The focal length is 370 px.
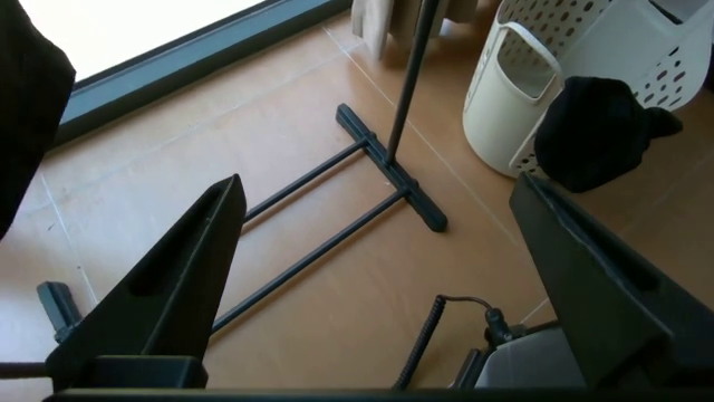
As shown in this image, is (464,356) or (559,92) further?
(464,356)

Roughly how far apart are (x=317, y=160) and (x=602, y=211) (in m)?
0.717

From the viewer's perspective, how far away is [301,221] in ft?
2.828

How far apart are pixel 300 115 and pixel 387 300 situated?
20.77 inches

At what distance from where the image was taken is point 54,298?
75.8cm

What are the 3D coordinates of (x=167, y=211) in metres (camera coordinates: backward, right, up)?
(-0.867, -0.434, -0.026)

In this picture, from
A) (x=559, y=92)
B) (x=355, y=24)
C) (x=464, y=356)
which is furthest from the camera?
(x=355, y=24)

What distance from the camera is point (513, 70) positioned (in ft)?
3.269

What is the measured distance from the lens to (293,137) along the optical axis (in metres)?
0.954

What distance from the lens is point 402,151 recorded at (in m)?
0.944

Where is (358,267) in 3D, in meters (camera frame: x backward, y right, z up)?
(-0.823, 0.016, -0.149)

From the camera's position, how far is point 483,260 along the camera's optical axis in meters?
0.837

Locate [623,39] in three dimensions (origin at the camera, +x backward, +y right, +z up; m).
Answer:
(-0.816, 0.614, 0.363)

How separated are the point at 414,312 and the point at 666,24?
789 millimetres

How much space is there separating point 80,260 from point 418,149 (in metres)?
0.835

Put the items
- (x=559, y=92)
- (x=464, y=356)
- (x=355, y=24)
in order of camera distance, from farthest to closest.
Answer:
(x=355, y=24), (x=464, y=356), (x=559, y=92)

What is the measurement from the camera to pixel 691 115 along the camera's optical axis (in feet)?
3.333

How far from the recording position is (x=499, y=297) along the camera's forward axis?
31.72 inches

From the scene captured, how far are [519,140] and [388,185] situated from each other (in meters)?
0.309

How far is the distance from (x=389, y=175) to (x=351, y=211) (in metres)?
0.129

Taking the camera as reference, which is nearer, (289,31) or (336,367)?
(336,367)

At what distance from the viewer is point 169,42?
95.9cm
